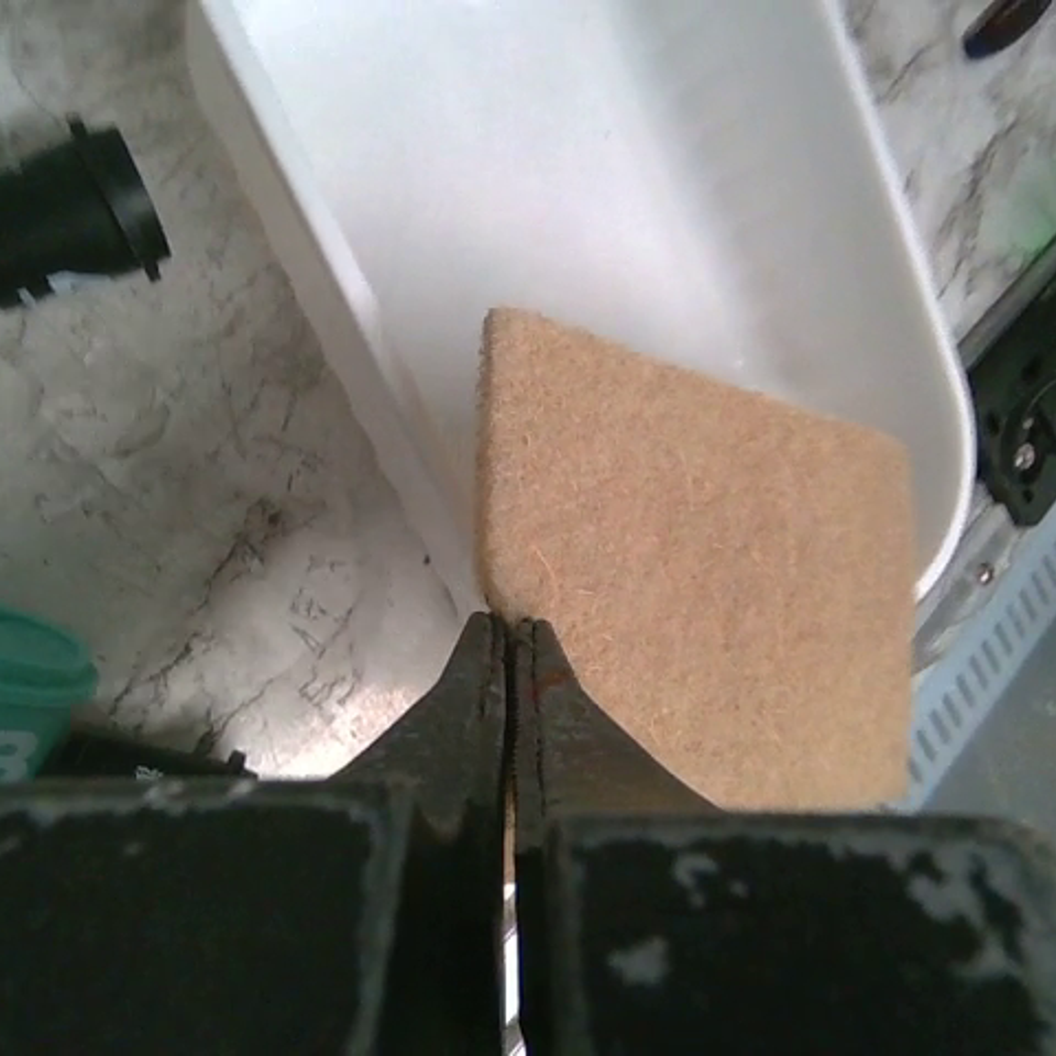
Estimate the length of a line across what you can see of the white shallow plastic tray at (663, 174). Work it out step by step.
Actual size ≈ 17.3 cm
Edge pixels: (303, 305), (928, 281)
Apparent size = √((928 − 303)² + (305 − 281)²) = 625 px
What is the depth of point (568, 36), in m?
0.263
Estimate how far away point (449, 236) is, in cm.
24.6
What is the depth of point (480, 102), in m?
0.250
